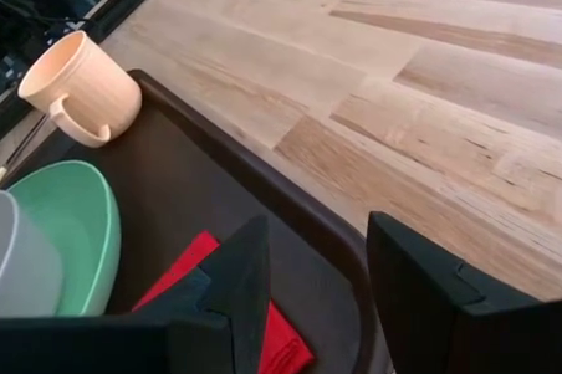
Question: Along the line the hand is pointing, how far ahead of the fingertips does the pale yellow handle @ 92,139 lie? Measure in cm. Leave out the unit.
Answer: 27.2

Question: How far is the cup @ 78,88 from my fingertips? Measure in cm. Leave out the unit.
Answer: 33.8

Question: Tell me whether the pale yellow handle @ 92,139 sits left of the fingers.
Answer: yes

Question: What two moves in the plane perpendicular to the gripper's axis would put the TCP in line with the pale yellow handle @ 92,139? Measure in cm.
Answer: left by 19.0, then down by 6.2

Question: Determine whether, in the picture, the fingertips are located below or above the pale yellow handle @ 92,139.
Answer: below

